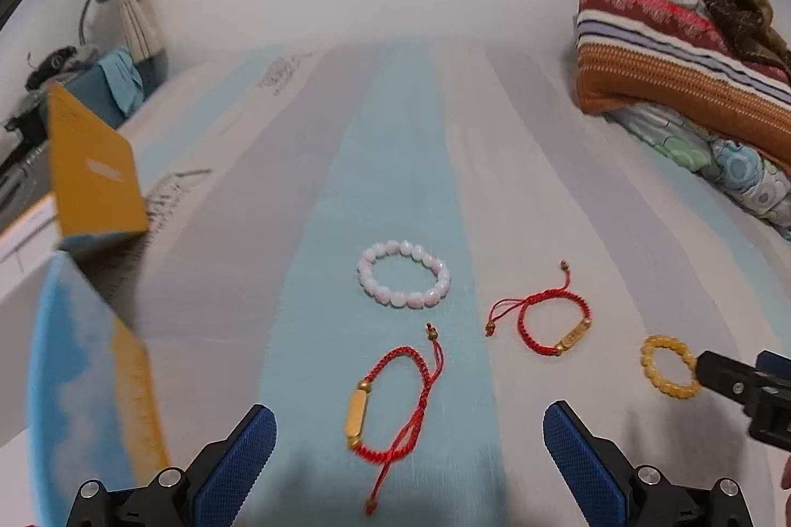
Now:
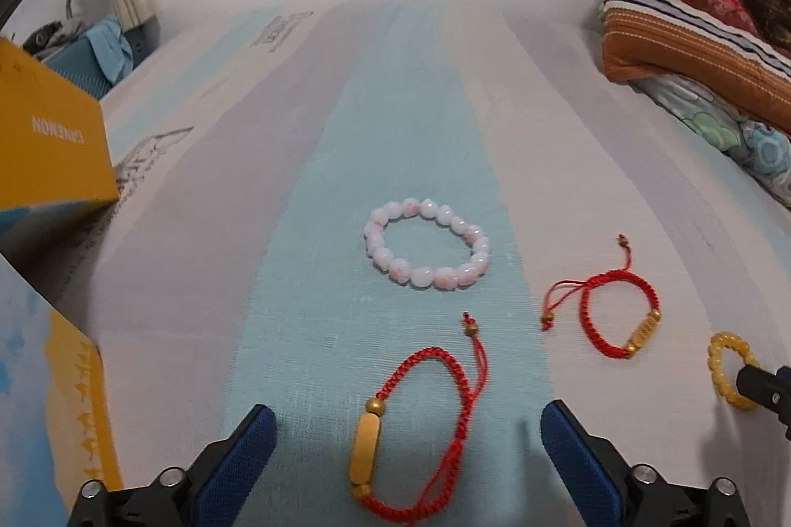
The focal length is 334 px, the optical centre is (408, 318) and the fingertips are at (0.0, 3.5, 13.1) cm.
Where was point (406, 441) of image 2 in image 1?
[384, 408]
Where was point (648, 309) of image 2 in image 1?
[580, 318]
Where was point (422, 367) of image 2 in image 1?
[397, 360]
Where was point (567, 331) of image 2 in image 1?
[506, 336]
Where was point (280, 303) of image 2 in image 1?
[297, 317]
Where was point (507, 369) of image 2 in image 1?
[458, 362]
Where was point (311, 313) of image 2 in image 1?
[320, 325]
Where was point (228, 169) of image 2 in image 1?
[248, 211]
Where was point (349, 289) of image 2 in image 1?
[346, 308]
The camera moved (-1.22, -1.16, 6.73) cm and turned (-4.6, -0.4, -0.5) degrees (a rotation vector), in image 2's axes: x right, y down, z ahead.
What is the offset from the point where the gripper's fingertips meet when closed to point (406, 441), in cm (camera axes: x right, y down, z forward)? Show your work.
Match in image 1: (384, 408)
Lens distortion: small
Without the rotation = (384, 408) rotated by (4.6, 0.4, 0.5) degrees = (386, 380)
Disparity in y = 380 - 441 = -61 px
Pixels from centre = 380 - 318 = 62 px
Depth = (focal length * move down - pixels from centre * move ahead) / disparity = (334 * (-1.16) - 62 * 6.73) / (-61) = (-387.44 - 417.26) / (-61) = -804.7 / (-61) = 13.2 cm
Right of the camera: about -0.1 cm
Down from the camera: about 5.1 cm
Offset = (right, down, depth) - fingertips = (-0.1, 5.1, 13.2) - (0.0, 3.5, 13.1) = (-0.1, 1.6, 0.1) cm
Between the fingers? maybe
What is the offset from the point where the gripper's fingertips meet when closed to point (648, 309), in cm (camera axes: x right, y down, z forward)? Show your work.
Match in image 1: (580, 318)
Lens distortion: too large to triangulate
Estimated depth: about 16.7 cm
Right of the camera: about 14.8 cm
Down from the camera: about -0.5 cm
Offset = (right, down, depth) - fingertips = (14.8, -0.5, 16.7) - (0.0, 3.5, 13.1) = (14.8, -4.0, 3.6) cm
Between the fingers? no
